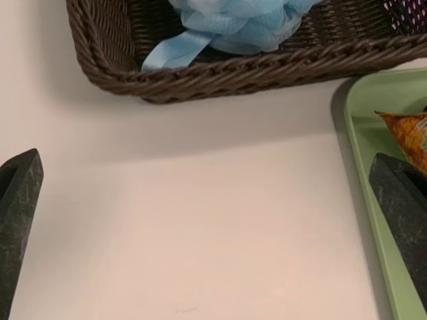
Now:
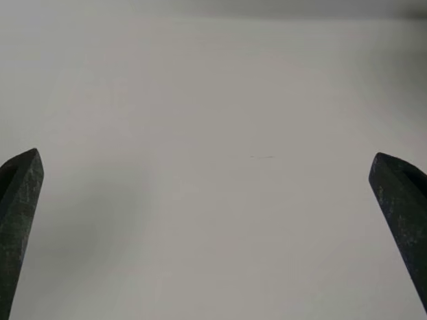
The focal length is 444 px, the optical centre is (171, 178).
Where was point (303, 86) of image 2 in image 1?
[218, 225]
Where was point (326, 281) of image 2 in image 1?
out of view
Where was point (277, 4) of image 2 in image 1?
[184, 137]
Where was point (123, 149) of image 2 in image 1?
[51, 319]
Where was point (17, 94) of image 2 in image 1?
out of view
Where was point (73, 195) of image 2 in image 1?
out of view
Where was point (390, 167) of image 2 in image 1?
on the gripper
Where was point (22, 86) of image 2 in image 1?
out of view
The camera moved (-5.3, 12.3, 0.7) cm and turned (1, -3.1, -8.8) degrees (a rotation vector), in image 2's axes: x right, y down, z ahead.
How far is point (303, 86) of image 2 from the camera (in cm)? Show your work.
Match in image 1: (218, 225)
Lens distortion: small
Without the rotation = (218, 225) rotated by (-1, 3.1, 8.8) degrees = (234, 242)
Parallax in y = 242 − 86 = 156 px
Pixels from centre = 242 − 178 = 64 px
Depth = (focal length × move down − pixels from centre × move ahead) / parallax = (444 × 12.3 − 64 × 0.7) / 156 = (5461.2 − 44.8) / 156 = 5416.4 / 156 = 34.7 cm
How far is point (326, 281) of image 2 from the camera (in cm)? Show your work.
Match in image 1: out of view, so can't triangulate
Depth by eye ≈ 29.9 cm
